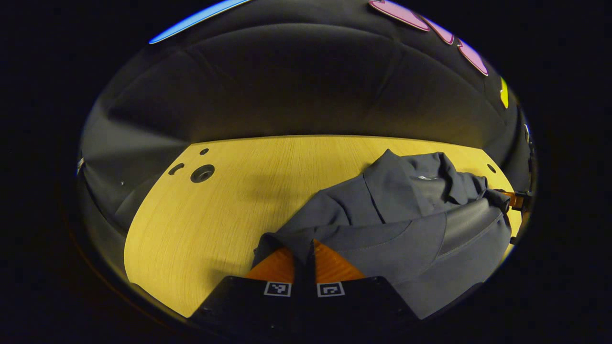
Need depth of the surface at column 300, row 283 from the camera. approximately 2.8 inches
Say the depth of the wooden table at column 229, row 210. approximately 7.3 inches
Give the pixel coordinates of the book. book not found
Along the viewing direction, how far away is the grey garment at column 406, row 224? approximately 6.0 inches
